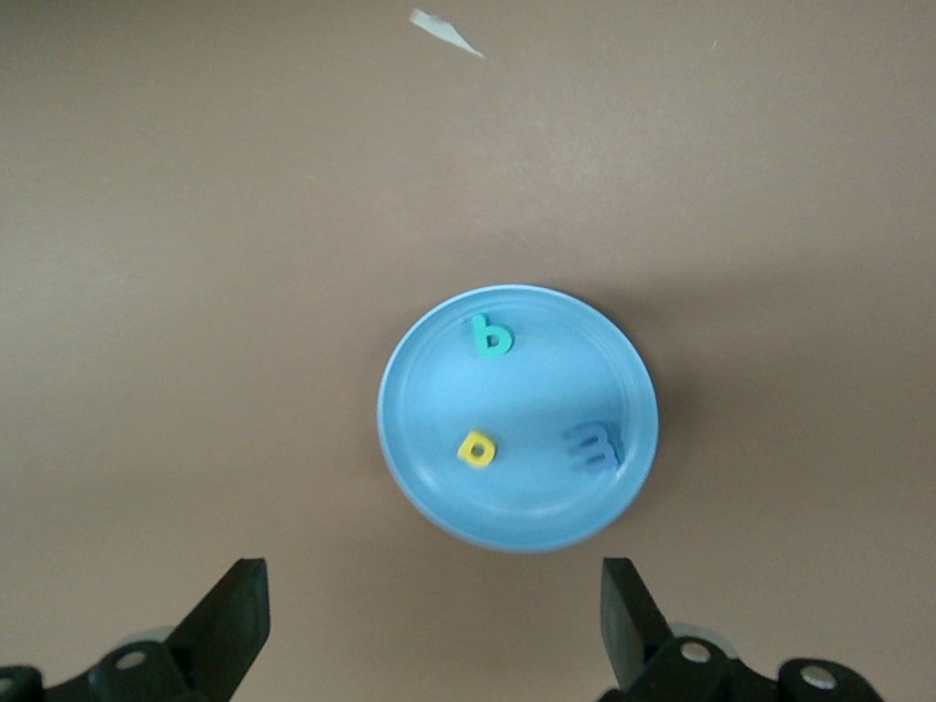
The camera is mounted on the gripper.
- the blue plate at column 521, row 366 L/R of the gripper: right
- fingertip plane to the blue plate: 25 centimetres
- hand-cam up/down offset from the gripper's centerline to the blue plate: 3 centimetres up
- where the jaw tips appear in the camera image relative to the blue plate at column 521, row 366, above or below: below
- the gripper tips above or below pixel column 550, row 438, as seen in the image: below
